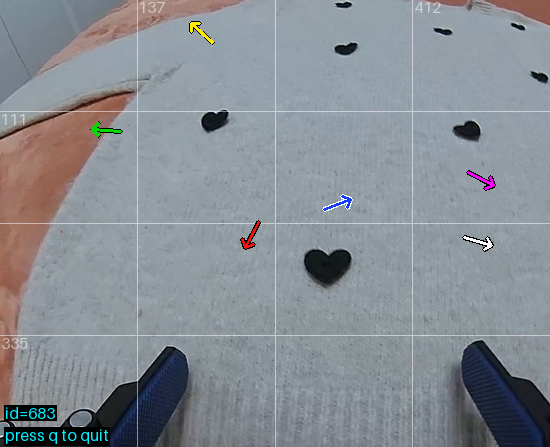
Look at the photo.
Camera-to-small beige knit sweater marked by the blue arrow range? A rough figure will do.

0.16 m

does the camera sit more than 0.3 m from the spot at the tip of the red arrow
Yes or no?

no

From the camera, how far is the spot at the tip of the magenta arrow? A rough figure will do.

0.15 m

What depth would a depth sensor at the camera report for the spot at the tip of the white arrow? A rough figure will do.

0.13 m

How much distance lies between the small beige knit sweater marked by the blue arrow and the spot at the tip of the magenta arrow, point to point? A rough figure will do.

0.08 m

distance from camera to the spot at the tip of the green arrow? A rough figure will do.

0.27 m

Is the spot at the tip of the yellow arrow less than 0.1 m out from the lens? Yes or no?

no

